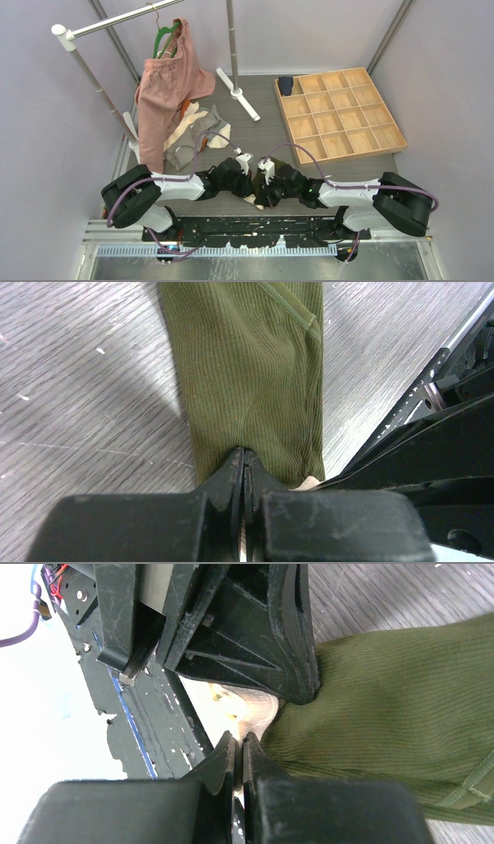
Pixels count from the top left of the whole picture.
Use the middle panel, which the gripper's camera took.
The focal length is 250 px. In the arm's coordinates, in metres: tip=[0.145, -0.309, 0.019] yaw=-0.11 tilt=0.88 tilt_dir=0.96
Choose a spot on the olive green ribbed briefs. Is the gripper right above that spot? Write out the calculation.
Olive green ribbed briefs: pixel (250, 369)
Where the gripper would land: (237, 451)
Offset right in the picture ≈ 0.000 m
Offset up in the picture ≈ 0.048 m
Picture right, in the arm's axes = (cos(yaw), sin(yaw)) = (cos(-0.11), sin(-0.11)) = (0.994, -0.110)
Picture up, in the arm's axes = (-sin(yaw), cos(yaw)) = (0.110, 0.994)
Move = offset right × picture right + offset up × picture up = 0.000 × (0.994, -0.110) + 0.048 × (0.110, 0.994) = (0.005, 0.048) m
Target = tip + move = (0.145, -0.309) + (0.005, 0.048) = (0.150, -0.261) m
Distance to move = √(0.005² + 0.048²) = 0.048 m
Lined up (within 0.02 m)? 0.048 ≥ 0.02, so no
